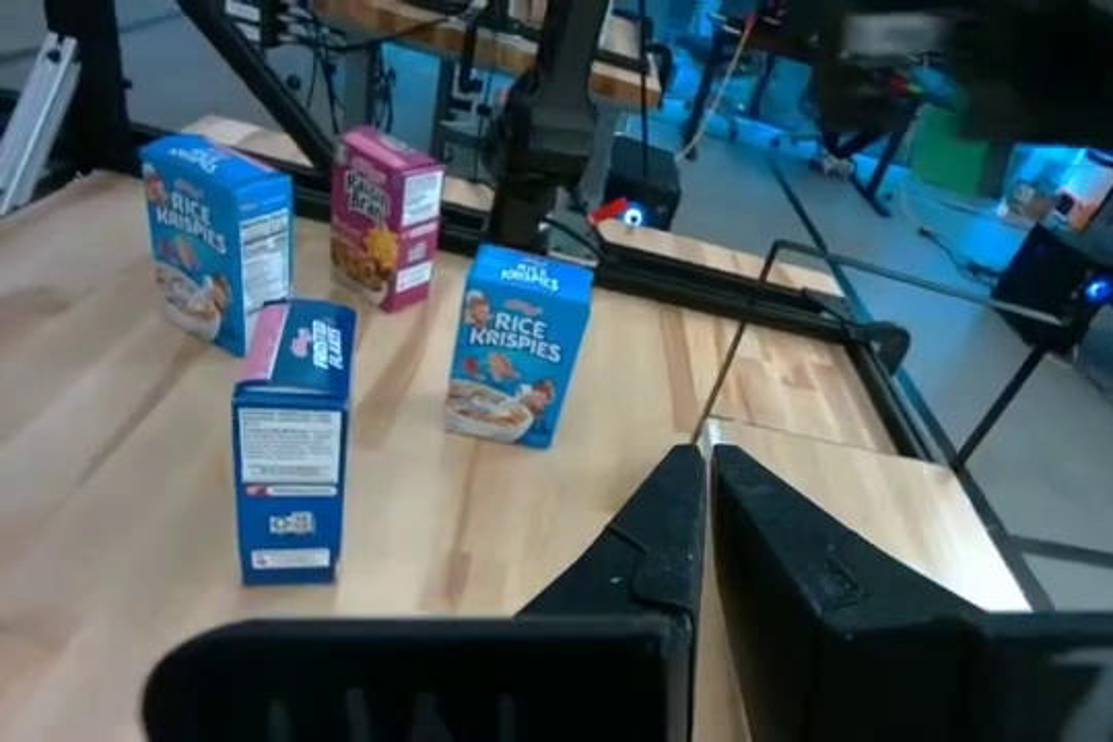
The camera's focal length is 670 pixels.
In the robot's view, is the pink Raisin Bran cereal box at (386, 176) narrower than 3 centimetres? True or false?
False
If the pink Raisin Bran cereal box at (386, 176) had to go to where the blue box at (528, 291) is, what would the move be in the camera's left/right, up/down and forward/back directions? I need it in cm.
Right: 11.9 centimetres / down: 9.3 centimetres / back: 8.9 centimetres
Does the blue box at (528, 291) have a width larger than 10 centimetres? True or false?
False
